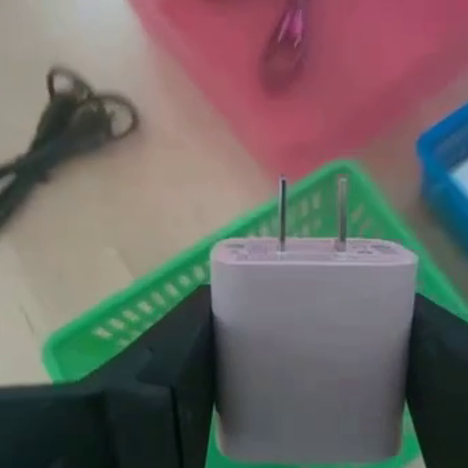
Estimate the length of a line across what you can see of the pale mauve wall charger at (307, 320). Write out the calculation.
True size: about 3.9 cm
Edge pixels: (215, 320), (411, 320)
Apparent size = 411 - 215 = 196 px
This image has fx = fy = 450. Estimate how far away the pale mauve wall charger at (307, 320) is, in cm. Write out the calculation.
Depth = focal length * true size / apparent size = 450 * 3.9 / 196 = 9.0 cm
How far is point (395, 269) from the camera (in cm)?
8.6
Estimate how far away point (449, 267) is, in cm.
23.8
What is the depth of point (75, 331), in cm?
17.9
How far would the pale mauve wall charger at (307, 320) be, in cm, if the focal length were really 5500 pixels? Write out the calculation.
Depth = focal length * true size / apparent size = 5500 * 3.9 / 196 = 109.4 cm
